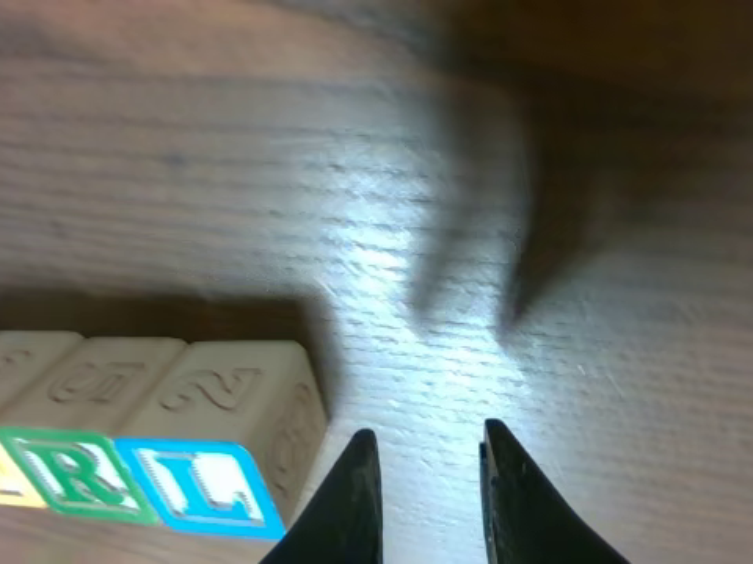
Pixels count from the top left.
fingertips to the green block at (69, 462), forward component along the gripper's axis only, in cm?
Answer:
I'd say 0.8 cm.
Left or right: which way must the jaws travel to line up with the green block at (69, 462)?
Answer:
Hmm, left.
